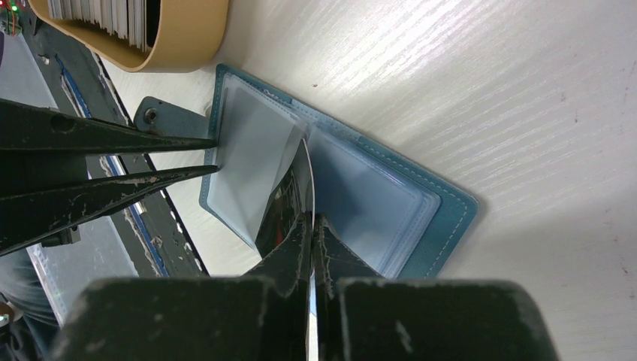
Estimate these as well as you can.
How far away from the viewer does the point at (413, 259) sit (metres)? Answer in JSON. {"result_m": 0.145}
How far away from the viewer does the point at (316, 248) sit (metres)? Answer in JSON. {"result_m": 0.100}
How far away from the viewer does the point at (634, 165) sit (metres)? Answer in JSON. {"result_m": 0.099}
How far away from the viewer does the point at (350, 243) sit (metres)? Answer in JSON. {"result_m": 0.164}
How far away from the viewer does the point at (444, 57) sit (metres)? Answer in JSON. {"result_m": 0.123}
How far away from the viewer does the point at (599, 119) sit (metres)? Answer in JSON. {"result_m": 0.101}
